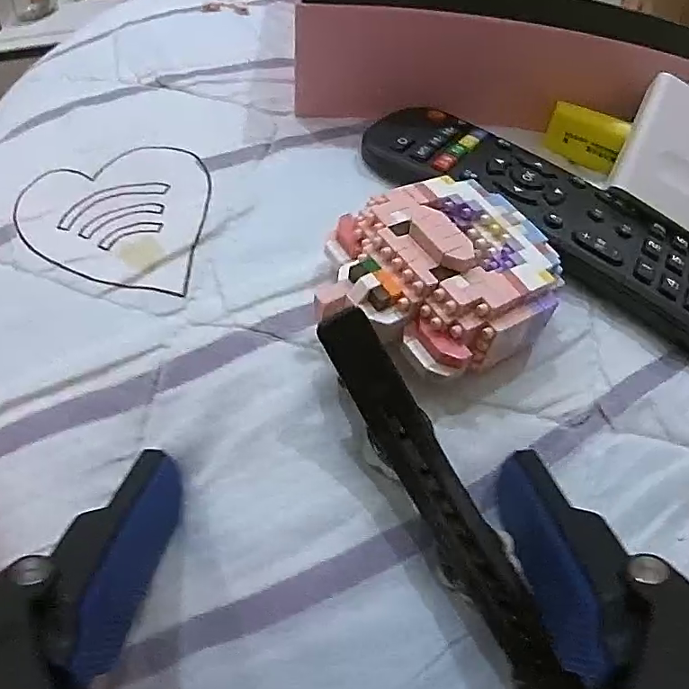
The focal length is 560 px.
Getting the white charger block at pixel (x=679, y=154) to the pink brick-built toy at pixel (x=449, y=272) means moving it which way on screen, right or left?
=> Left.
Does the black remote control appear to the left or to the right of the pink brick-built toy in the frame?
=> Right.
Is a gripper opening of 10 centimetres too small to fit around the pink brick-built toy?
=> Nope.
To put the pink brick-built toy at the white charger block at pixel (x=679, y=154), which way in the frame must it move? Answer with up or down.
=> Up.
